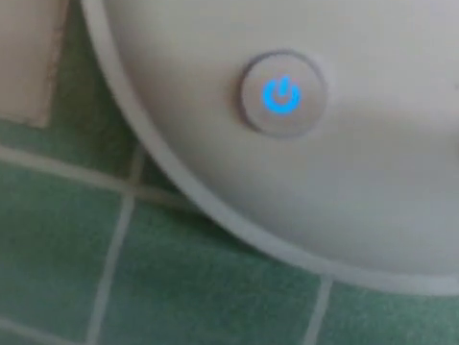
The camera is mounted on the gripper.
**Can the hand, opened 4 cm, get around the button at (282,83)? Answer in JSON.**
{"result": true}

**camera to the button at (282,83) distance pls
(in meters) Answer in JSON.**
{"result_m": 0.156}

